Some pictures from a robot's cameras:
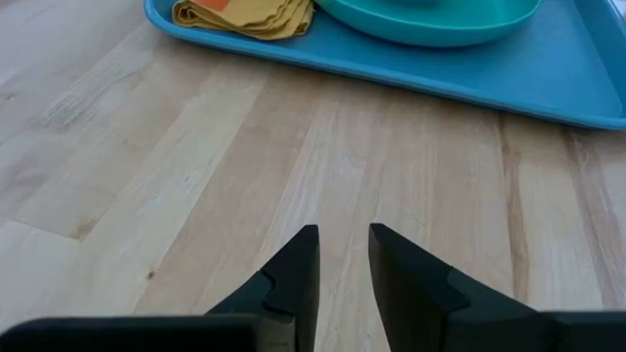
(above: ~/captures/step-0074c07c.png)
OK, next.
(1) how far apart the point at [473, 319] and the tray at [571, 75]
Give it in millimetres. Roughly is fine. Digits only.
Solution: 364
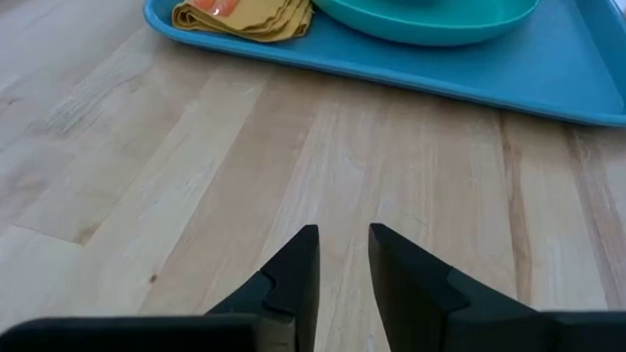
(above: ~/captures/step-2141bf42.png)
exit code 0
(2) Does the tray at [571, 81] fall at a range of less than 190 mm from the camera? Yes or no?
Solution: No
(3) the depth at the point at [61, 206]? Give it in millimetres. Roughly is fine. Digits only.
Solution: 212
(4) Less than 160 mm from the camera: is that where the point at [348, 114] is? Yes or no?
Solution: No
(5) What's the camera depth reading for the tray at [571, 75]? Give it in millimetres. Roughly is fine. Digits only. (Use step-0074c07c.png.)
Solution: 327
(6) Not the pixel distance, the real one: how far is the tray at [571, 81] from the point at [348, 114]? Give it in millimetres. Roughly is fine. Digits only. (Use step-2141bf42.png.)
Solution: 210
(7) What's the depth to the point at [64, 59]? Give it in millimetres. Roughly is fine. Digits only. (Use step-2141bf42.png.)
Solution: 300
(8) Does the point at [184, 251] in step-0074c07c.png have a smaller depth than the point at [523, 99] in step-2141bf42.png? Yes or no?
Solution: Yes
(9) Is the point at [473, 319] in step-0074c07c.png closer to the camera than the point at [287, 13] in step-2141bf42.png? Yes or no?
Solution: Yes
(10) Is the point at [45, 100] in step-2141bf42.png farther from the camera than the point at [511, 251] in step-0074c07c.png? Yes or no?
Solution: Yes
